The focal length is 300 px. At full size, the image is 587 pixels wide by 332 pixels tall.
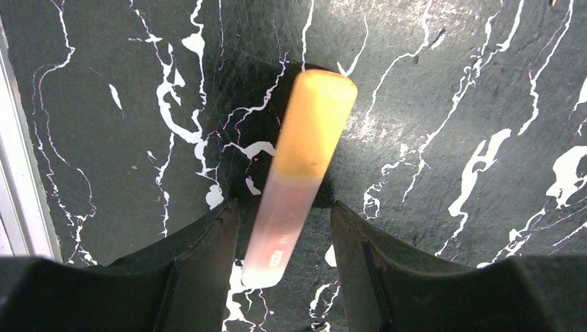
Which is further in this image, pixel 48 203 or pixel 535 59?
pixel 48 203

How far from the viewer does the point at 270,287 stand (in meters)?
0.184

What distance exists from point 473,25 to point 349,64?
49 mm

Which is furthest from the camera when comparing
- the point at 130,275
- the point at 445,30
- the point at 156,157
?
the point at 156,157

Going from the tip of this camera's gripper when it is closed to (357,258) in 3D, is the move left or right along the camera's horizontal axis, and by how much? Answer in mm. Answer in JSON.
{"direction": "right", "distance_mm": 23}

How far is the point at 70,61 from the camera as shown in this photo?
11.1 cm

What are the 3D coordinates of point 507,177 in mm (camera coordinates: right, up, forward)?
(112, -4, 151)

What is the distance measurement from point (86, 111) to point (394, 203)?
148mm

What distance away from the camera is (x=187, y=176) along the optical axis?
140mm

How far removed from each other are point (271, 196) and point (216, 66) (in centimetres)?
5.7

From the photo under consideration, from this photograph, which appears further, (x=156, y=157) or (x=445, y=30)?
(x=156, y=157)

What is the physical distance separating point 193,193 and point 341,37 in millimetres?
96

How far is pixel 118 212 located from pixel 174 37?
0.299ft

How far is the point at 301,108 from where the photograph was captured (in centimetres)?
10.5

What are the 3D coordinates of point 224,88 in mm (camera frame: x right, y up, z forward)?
(-25, 32, 120)

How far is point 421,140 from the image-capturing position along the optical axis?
0.450 ft

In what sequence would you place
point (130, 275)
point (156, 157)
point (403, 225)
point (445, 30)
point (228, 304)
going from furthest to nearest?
1. point (228, 304)
2. point (403, 225)
3. point (156, 157)
4. point (445, 30)
5. point (130, 275)

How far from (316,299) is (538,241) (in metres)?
0.139

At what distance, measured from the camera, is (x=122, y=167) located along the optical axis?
0.444 ft

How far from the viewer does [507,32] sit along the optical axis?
115 mm

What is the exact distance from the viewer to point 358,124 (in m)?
0.131

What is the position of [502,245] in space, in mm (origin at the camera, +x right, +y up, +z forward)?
(129, -46, 178)

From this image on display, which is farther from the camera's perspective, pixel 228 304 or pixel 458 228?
pixel 228 304

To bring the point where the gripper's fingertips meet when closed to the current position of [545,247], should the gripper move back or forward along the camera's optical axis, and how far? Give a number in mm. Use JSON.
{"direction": "forward", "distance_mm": 31}

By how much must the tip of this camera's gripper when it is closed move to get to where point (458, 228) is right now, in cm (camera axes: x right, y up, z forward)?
(9.9, -1.6, 1.8)

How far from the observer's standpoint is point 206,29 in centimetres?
10.8

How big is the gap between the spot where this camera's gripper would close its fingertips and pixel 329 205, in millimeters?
24
